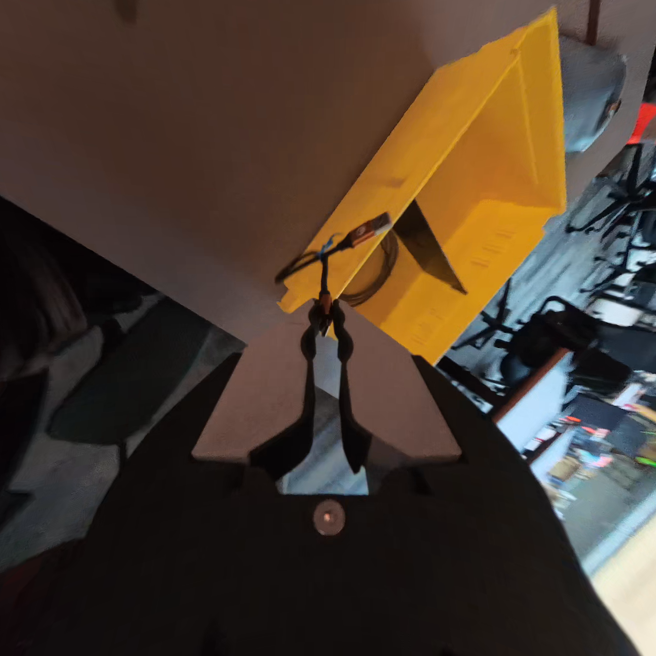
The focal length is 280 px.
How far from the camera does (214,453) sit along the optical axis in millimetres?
64

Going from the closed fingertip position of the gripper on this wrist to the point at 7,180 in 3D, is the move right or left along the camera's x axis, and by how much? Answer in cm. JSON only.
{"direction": "left", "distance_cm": 20.1}

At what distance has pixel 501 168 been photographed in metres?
0.335

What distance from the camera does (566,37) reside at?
1.098ft

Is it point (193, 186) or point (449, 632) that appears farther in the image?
point (193, 186)

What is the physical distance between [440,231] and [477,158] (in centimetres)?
9.2

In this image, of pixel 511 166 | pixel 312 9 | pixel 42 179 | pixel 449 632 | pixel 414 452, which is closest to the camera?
pixel 449 632

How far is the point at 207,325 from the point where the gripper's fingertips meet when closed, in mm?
251

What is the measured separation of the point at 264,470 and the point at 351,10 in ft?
1.073

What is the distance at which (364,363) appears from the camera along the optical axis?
0.092 meters

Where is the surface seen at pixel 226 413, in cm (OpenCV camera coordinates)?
(-2.7, 2.3, 7.4)

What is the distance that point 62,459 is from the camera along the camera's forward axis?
1118 mm

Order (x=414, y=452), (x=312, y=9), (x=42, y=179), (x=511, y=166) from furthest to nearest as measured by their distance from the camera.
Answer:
1. (x=511, y=166)
2. (x=312, y=9)
3. (x=42, y=179)
4. (x=414, y=452)

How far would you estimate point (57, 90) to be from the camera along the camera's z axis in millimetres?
166

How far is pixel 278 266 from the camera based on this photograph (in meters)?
0.295

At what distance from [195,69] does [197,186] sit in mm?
74

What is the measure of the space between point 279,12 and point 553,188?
32.3cm

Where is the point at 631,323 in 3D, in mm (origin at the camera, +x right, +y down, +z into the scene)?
(4317, -66, 3910)

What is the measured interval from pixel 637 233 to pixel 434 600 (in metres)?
3.179

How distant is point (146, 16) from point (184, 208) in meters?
0.110

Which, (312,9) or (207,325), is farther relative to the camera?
(207,325)

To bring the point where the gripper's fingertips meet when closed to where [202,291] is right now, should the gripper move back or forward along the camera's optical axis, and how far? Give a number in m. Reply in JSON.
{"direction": "forward", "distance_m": 0.115}

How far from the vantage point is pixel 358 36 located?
230 mm

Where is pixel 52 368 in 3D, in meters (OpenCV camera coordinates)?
(-0.920, 0.134, 0.918)

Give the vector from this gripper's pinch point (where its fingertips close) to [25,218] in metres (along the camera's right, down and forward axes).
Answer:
(-0.324, -0.103, 0.143)

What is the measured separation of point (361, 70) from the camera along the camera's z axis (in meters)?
0.243

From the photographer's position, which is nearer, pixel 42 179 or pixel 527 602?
pixel 527 602
